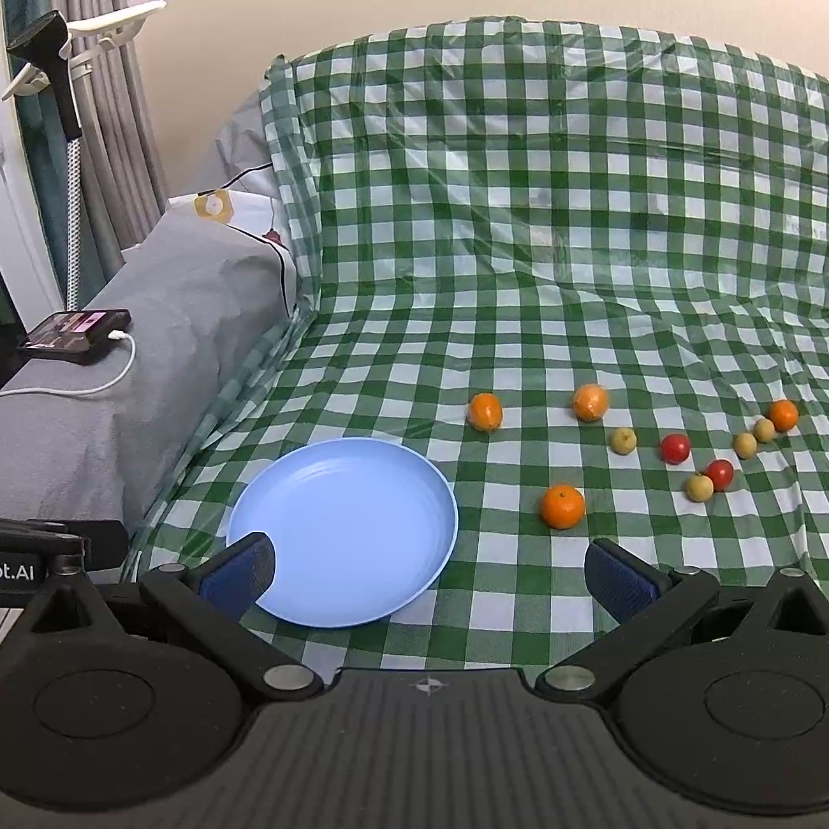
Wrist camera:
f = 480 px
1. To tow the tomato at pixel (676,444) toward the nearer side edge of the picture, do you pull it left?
No
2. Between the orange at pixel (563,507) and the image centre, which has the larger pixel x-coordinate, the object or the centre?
The object
